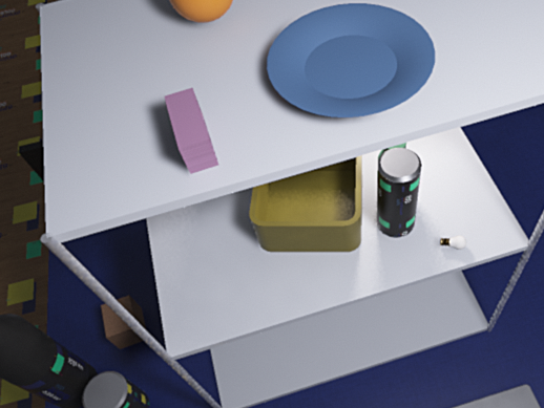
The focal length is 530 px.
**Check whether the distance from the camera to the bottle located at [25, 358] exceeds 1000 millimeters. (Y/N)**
N

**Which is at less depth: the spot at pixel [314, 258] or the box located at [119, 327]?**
The spot at pixel [314, 258] is the nearer one.

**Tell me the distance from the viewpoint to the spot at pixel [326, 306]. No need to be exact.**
I'd estimate 680 millimeters.

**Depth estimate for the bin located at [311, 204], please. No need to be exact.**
Close to 774 millimeters.

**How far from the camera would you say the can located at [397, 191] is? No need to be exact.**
Roughly 632 millimeters.

